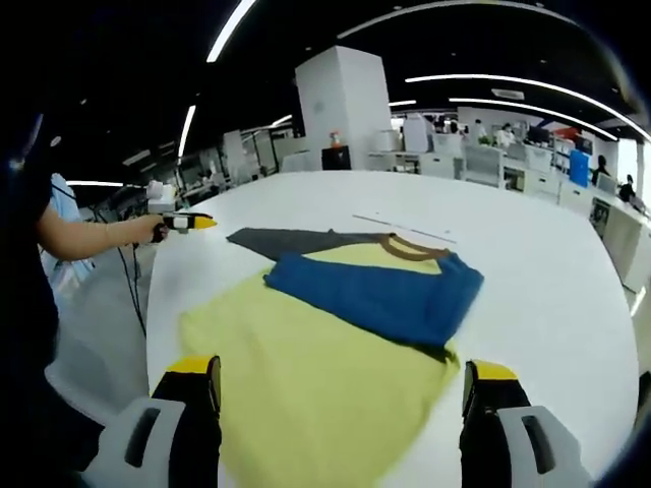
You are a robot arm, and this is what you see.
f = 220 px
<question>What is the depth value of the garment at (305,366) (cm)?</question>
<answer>21.1 centimeters</answer>
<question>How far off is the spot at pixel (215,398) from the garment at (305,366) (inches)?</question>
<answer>5.9 inches</answer>
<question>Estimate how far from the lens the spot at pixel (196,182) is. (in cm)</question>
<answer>443.5 centimeters</answer>
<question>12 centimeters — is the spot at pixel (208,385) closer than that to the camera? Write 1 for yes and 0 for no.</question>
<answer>1</answer>
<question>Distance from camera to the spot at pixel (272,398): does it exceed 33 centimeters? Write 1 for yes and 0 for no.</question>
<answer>0</answer>
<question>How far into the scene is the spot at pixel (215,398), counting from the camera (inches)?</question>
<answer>2.8 inches</answer>
